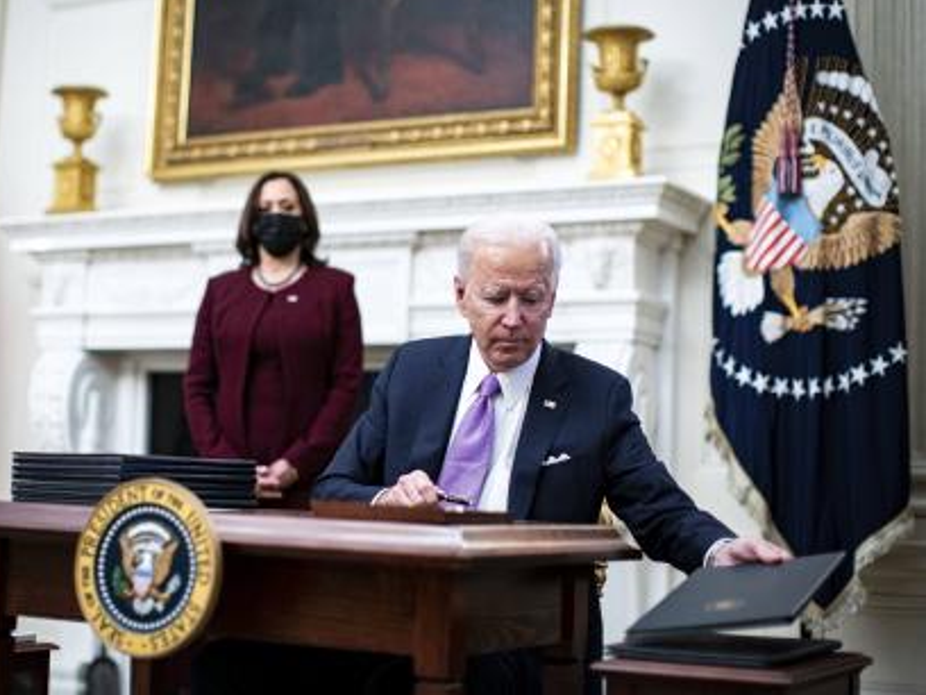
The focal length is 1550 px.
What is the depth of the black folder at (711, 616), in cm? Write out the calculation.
Edges: (609, 651), (844, 556)
Actual span ≈ 36.9 cm
Span in the image = √((844 − 609)² + (651 − 556)²) = 253 px
Depth = focal length × actual span / span in the image = 1550 × 36.9 / 253 = 226.1 cm
